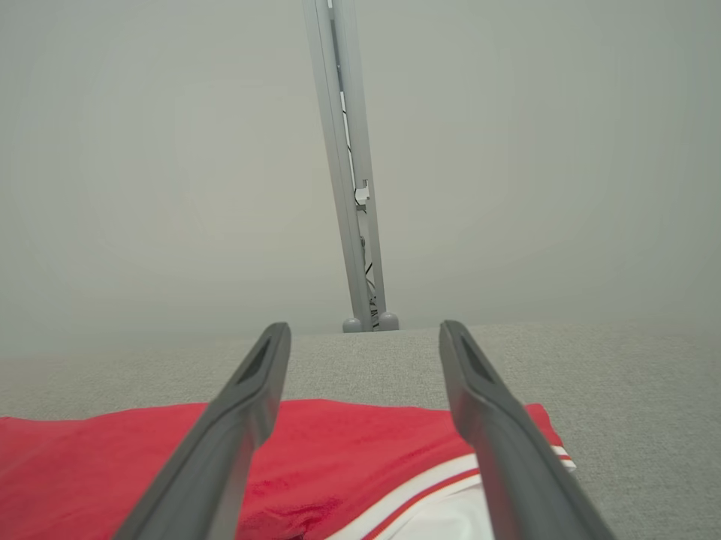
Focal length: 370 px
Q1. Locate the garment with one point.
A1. (345, 457)

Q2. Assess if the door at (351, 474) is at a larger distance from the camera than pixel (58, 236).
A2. not in the image

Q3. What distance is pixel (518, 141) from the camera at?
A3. approx. 582 mm

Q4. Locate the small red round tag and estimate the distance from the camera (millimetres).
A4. small red round tag not found

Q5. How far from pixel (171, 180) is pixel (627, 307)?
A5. approx. 841 mm

